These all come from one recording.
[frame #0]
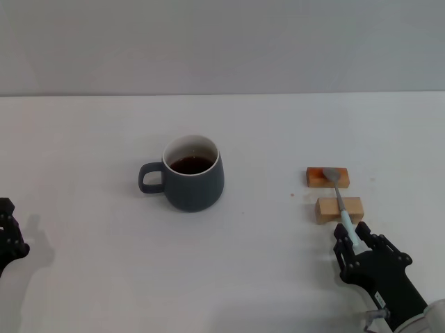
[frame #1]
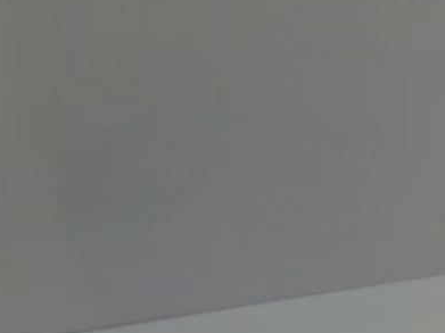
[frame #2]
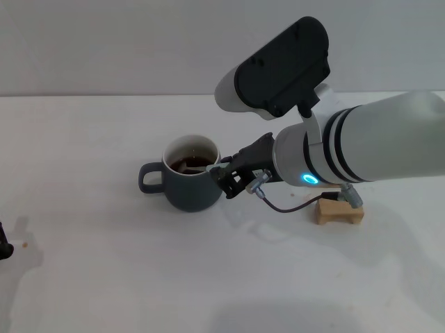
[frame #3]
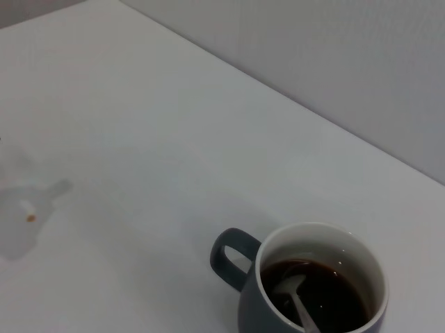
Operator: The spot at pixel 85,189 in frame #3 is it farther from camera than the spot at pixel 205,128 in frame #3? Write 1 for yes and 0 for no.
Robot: 0
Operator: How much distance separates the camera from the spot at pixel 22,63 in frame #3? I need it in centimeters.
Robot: 53.3 cm
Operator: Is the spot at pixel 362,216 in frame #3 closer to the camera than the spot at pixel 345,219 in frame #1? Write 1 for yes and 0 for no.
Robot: 1
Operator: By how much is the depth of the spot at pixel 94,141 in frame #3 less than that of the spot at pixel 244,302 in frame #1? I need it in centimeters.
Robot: 7.6 cm
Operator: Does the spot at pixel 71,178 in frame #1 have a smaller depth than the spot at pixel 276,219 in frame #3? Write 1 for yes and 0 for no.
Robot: 0
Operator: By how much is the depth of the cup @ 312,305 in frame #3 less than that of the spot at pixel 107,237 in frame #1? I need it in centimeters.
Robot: 22.3 cm
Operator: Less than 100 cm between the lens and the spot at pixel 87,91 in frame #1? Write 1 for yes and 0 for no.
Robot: 1
